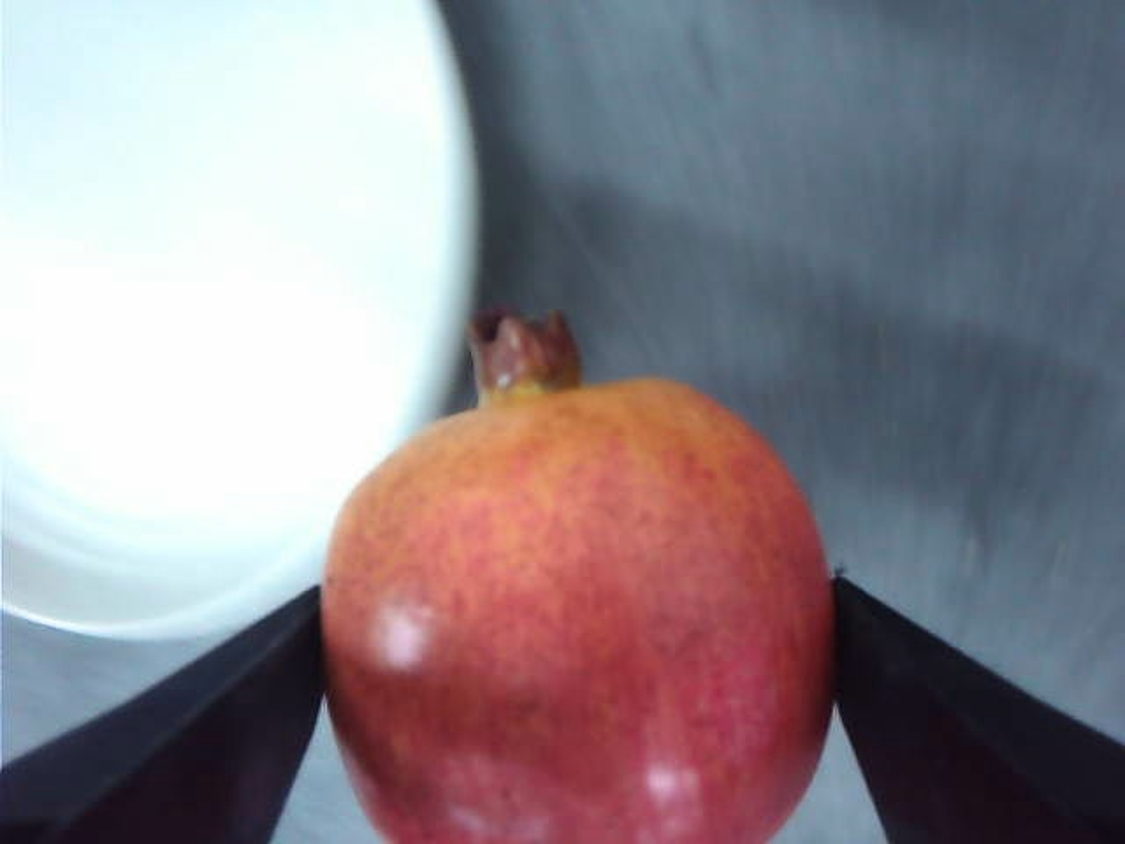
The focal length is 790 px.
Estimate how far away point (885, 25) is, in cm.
15.7
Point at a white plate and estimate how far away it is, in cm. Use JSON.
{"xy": [213, 299], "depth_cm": 20.0}
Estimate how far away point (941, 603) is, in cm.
17.0
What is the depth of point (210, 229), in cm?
19.7
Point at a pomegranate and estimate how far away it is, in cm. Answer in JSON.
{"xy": [580, 607], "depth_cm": 8.6}
